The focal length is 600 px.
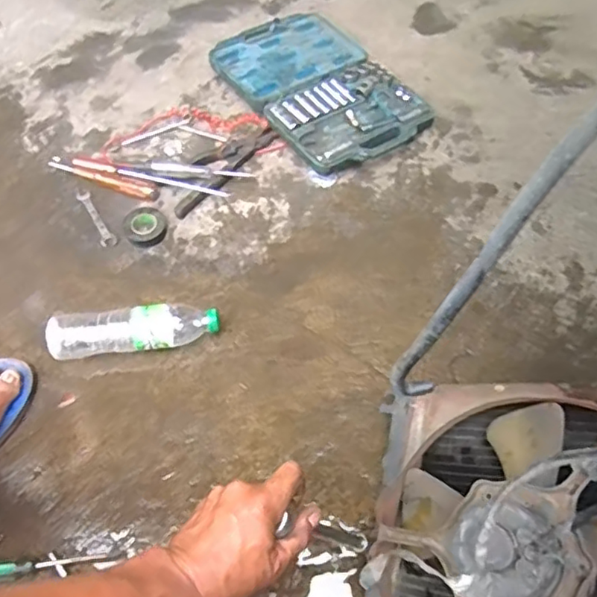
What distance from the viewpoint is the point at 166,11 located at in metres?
1.167

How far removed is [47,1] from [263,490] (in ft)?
3.792

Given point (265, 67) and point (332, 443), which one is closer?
point (332, 443)

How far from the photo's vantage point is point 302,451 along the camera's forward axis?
731mm

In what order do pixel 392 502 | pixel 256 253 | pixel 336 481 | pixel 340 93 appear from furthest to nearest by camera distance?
pixel 340 93
pixel 256 253
pixel 336 481
pixel 392 502

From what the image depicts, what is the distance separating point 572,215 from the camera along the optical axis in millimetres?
916

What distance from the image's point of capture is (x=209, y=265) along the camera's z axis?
2.876 ft

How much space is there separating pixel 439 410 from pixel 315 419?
17.7 centimetres

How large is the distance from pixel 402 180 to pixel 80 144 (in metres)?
0.537

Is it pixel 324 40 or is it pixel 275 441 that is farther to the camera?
pixel 324 40

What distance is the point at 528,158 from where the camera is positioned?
950 mm

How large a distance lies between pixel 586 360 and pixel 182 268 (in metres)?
0.567

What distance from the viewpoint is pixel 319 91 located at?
1.001 meters

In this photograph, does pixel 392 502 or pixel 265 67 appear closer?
pixel 392 502

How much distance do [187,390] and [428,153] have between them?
1.771 feet

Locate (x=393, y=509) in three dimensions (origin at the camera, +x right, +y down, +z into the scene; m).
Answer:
(0.093, 0.206, 0.585)

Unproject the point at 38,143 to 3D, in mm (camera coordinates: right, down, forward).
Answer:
(-439, -261, 1006)

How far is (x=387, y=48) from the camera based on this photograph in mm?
1101

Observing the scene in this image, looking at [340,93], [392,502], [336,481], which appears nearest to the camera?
[392,502]

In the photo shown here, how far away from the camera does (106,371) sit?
0.796m

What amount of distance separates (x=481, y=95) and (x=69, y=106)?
0.718 meters

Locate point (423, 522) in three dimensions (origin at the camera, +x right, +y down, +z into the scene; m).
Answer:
(0.119, 0.213, 0.568)

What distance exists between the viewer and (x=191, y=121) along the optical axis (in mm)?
1019
